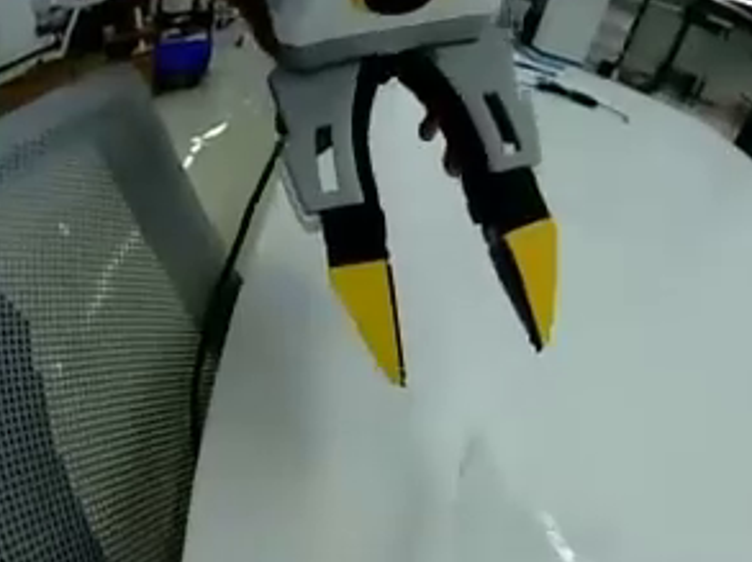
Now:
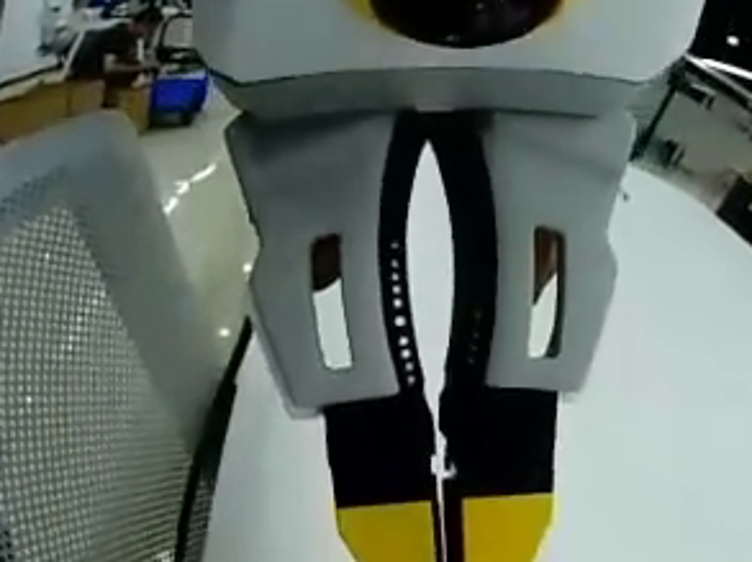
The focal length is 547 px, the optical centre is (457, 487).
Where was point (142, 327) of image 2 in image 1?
[162, 239]
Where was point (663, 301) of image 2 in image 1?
[660, 212]
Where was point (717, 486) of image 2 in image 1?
[702, 367]
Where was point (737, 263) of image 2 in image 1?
[749, 184]
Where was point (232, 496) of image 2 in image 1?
[242, 369]
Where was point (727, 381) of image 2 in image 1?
[722, 281]
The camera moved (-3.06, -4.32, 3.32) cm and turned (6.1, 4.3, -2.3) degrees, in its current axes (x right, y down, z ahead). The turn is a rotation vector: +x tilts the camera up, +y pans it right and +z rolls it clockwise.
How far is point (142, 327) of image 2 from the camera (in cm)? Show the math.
Same point in image 1: (162, 239)
Lens distortion: too large to triangulate
Depth by eye ≈ 21.4 cm
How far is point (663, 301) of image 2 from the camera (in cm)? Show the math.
Same point in image 1: (660, 212)
Lens distortion: too large to triangulate
Depth by eye ≈ 60.4 cm
